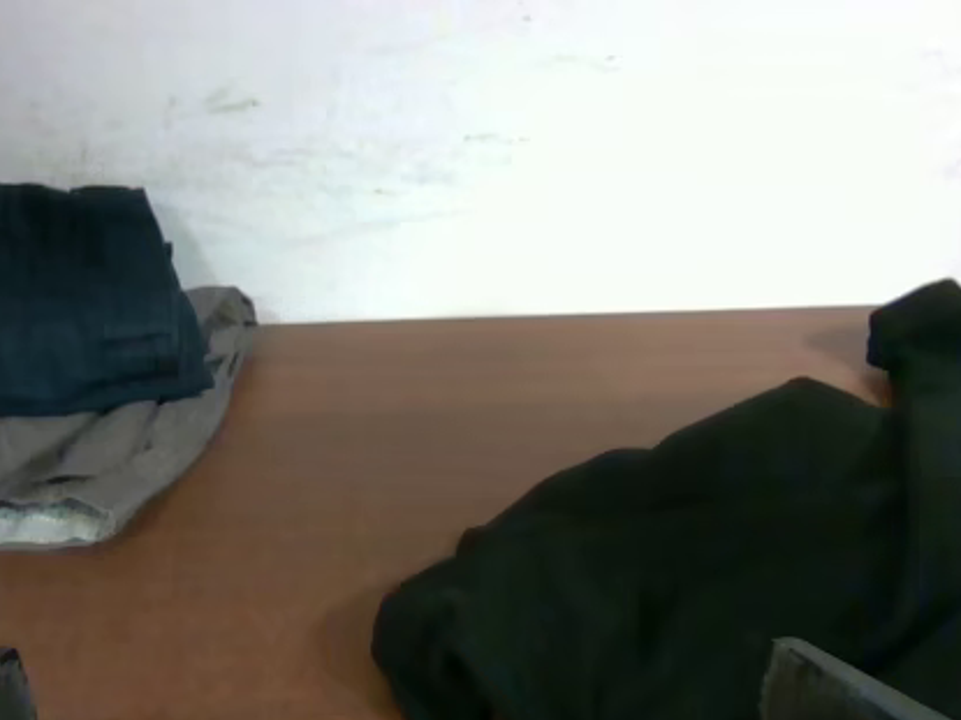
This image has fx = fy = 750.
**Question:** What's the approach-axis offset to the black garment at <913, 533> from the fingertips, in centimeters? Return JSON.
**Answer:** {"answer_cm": 21.6}

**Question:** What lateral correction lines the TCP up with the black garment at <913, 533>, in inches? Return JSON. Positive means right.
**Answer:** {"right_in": 9.3}

